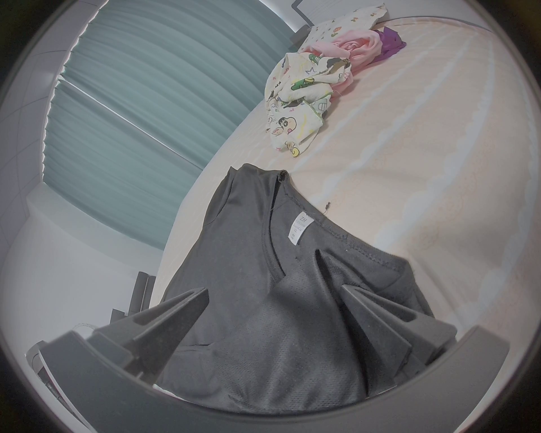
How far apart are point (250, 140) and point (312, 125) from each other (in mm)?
334

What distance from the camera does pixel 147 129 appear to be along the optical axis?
1.076 metres

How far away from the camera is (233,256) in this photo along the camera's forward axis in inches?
8.14

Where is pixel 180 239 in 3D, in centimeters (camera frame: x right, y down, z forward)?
(-37.6, 9.6, 54.9)

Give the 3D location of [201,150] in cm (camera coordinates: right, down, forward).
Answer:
(-74.0, -70.6, 139.8)

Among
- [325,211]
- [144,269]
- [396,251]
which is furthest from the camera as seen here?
[144,269]

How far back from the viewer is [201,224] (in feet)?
1.331

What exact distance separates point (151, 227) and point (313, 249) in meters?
2.557

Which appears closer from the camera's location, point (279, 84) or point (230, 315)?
point (230, 315)

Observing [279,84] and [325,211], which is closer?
[325,211]

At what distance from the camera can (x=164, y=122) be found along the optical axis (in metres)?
1.096

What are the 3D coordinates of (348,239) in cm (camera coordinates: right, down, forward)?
(6.3, 1.8, 10.8)

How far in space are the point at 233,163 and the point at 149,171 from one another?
1610 millimetres

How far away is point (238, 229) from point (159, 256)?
264.6 centimetres

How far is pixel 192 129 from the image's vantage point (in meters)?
1.234

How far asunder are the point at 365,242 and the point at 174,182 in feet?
6.401

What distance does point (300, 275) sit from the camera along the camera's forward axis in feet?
0.358

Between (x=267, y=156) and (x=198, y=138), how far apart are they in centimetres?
142.3

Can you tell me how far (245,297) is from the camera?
150mm

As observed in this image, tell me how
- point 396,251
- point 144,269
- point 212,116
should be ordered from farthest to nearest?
point 144,269 → point 212,116 → point 396,251

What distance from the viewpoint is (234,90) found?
1.102 m

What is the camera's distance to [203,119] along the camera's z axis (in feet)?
3.959

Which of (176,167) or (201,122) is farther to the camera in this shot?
(176,167)
